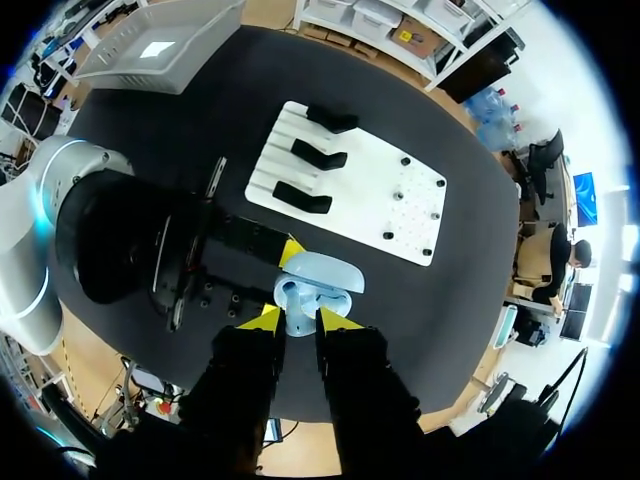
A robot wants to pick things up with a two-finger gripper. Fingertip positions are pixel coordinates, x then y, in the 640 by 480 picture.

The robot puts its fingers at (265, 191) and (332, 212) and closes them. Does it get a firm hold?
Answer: Yes

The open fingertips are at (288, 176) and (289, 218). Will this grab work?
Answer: Yes

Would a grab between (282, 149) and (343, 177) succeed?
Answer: Yes

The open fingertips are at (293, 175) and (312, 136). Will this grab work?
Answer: Yes

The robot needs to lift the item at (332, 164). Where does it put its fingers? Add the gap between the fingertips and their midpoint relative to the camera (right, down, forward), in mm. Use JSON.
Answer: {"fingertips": [[309, 173], [320, 145]], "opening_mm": 41, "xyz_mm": [10, -94, 258]}

